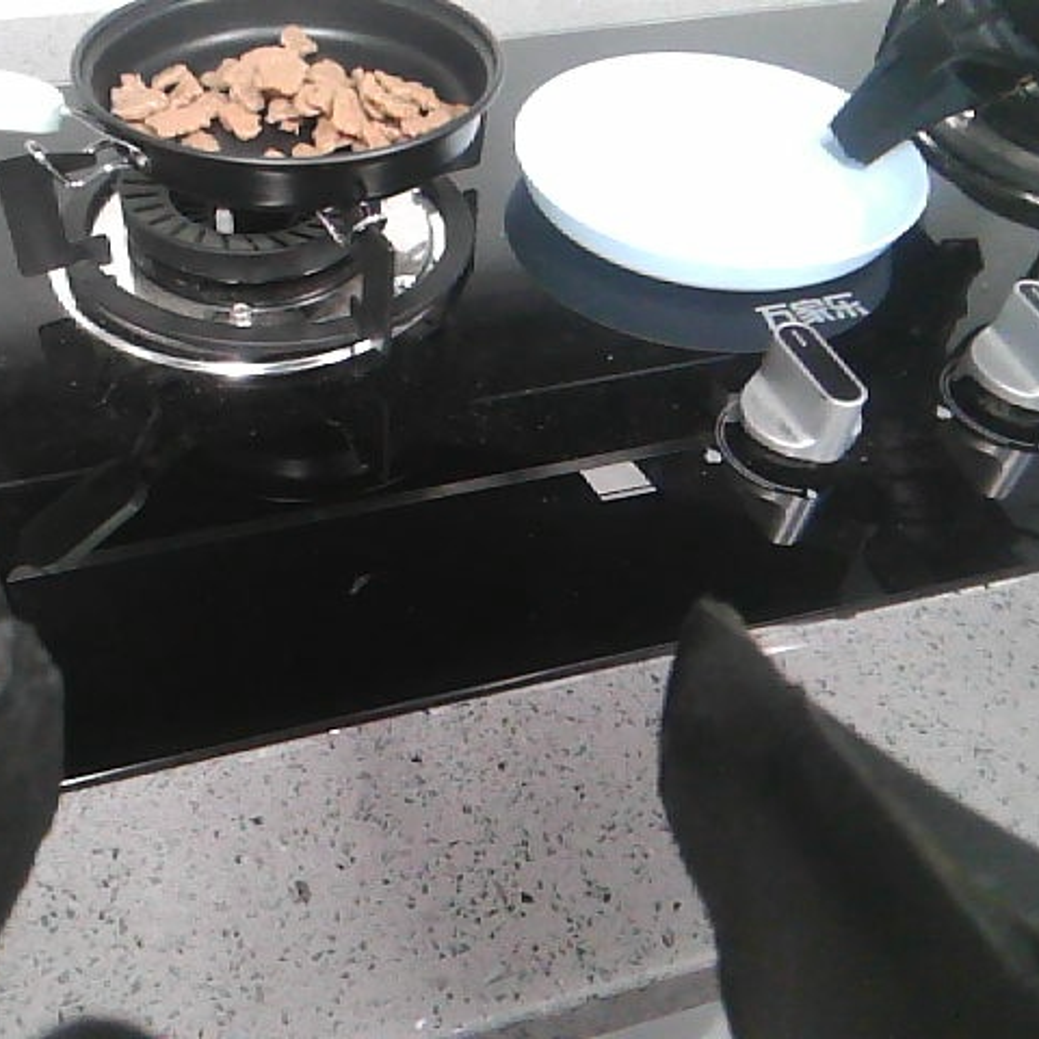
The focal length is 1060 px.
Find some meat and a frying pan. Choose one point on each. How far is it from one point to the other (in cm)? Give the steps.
Meat: pixel (260, 91), depth ≈ 41.7 cm
Frying pan: pixel (427, 42), depth ≈ 45.5 cm
Gap in the image plane ≈ 7.5 cm
Depth gap = 45.5 - 41.7 = 3.8 cm
Total distance = √(gap in the image plane² + depth gap²) = √(7.5² + 3.8²) = 8.4 cm
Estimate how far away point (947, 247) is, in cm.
47.5
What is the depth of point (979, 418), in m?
0.400
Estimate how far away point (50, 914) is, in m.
0.273
